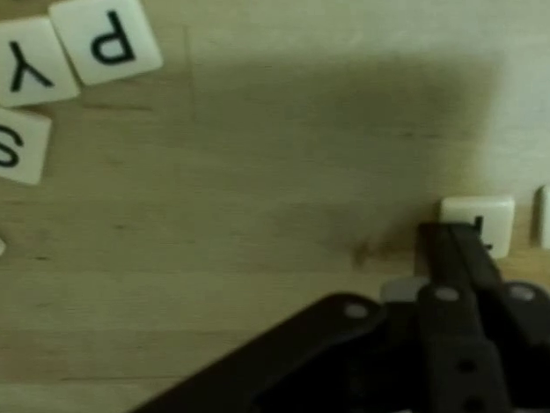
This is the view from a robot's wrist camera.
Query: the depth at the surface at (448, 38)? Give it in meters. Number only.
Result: 0.141
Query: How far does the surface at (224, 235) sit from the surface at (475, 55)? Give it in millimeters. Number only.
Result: 79
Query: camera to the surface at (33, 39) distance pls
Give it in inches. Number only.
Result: 5.6
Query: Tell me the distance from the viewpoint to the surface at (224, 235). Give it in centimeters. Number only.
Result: 17.5
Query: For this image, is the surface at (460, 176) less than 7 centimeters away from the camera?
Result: No.
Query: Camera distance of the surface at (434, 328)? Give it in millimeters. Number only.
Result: 109
